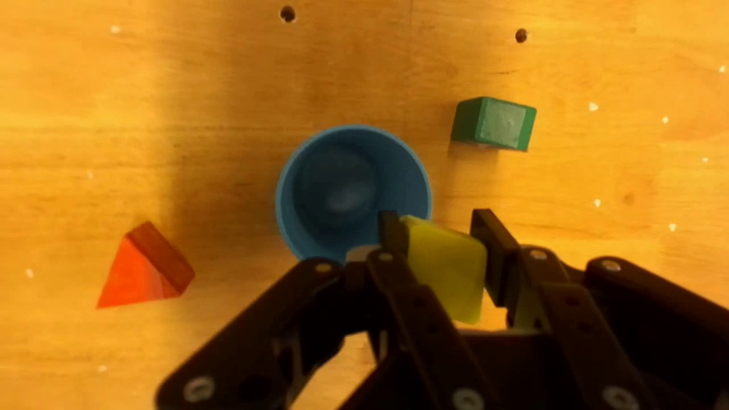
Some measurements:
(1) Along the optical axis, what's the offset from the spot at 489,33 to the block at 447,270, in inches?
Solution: -6.5 in, approximately.
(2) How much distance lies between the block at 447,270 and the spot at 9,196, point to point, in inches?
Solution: Approximately 12.1 in.
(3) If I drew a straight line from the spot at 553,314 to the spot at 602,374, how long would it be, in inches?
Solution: Around 0.8 in, point to point.
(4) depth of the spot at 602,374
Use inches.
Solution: Looks like 2.9 in.
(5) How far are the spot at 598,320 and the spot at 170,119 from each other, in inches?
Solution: Roughly 11.5 in in a straight line.
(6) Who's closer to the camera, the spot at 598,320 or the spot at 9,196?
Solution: Closer: the spot at 598,320
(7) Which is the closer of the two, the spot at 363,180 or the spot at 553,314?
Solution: The spot at 553,314 is closer.
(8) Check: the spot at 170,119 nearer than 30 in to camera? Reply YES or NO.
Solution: YES.
